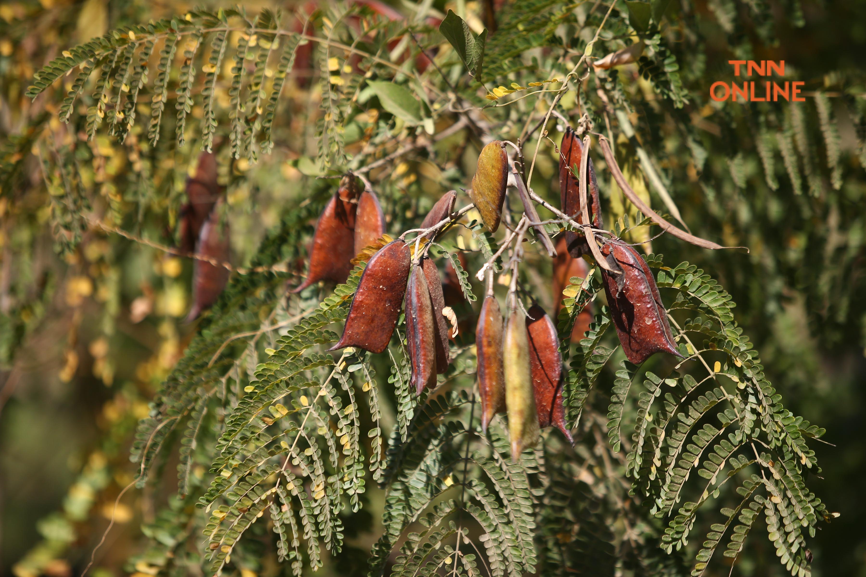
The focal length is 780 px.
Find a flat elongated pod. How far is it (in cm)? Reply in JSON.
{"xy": [518, 383], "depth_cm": 38.0}
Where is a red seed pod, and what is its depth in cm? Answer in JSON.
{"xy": [545, 370], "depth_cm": 42.6}
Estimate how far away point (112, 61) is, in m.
0.547
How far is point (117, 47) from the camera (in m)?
0.553
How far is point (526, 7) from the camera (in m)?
0.555
